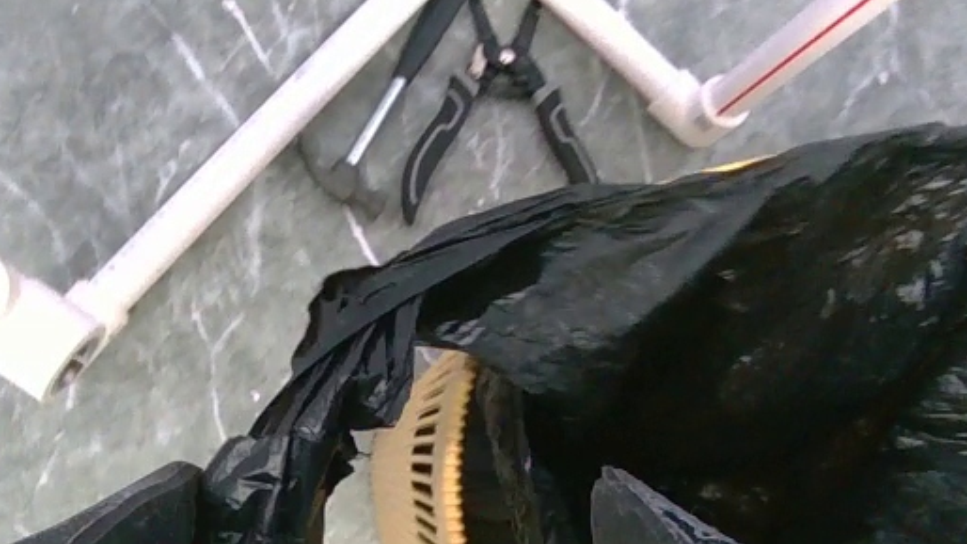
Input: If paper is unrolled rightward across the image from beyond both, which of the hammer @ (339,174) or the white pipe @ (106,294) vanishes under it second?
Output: The hammer
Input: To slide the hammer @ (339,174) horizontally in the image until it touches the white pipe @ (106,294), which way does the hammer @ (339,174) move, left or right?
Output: Left
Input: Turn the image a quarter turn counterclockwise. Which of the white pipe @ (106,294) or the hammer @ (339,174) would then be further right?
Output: The white pipe
